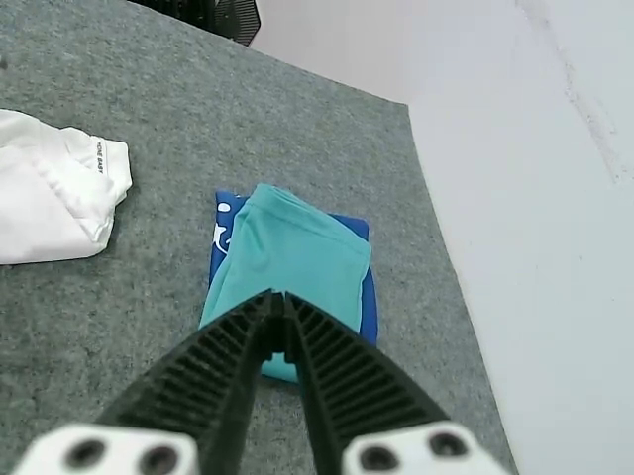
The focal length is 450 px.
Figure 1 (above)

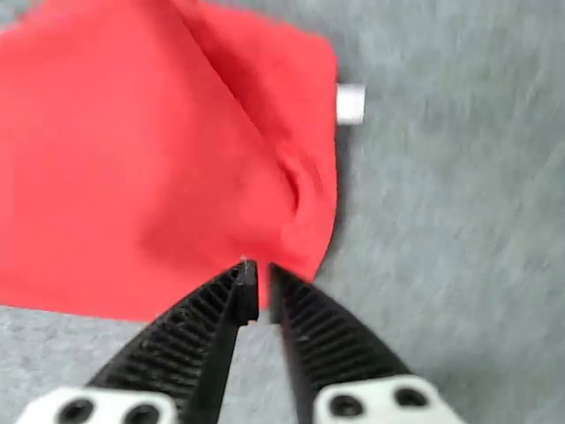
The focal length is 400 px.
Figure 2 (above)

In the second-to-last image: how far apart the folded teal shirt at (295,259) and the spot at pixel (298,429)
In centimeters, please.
14.6 cm
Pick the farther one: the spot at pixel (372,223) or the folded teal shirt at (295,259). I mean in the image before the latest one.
the spot at pixel (372,223)
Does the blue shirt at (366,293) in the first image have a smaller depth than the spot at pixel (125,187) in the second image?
no
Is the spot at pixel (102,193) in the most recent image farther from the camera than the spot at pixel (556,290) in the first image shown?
no
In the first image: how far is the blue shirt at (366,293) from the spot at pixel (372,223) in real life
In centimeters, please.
12.0 cm
